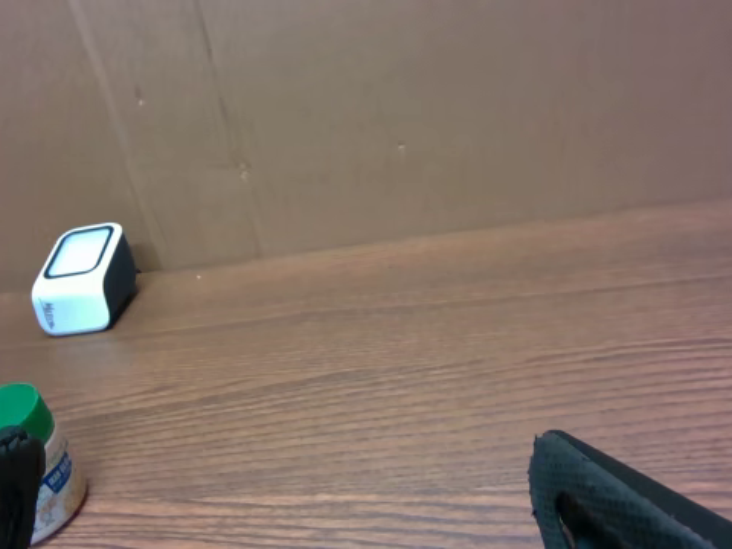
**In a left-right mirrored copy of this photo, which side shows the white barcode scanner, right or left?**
Right.

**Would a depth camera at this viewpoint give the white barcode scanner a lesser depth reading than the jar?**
No.

